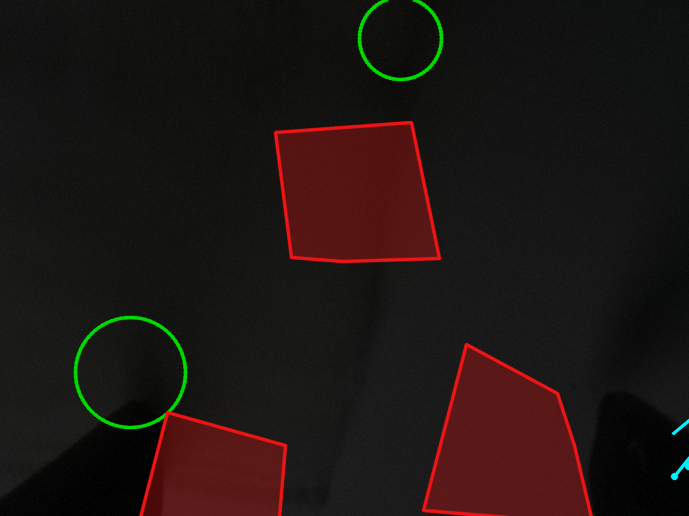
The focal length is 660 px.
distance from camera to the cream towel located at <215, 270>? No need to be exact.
~0.11 metres
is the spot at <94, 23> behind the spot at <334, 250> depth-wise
nope
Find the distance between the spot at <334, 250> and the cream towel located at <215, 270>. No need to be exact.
~0.02 metres
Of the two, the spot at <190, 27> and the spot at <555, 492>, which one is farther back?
the spot at <555, 492>
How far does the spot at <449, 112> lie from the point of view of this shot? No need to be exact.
~0.10 metres
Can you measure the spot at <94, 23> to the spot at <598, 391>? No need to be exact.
~0.11 metres
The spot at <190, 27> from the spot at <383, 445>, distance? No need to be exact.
~0.09 metres
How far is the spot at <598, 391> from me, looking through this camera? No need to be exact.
~0.13 metres
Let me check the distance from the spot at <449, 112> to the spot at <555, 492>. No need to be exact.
~0.09 metres
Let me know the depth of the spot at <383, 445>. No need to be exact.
~0.14 metres
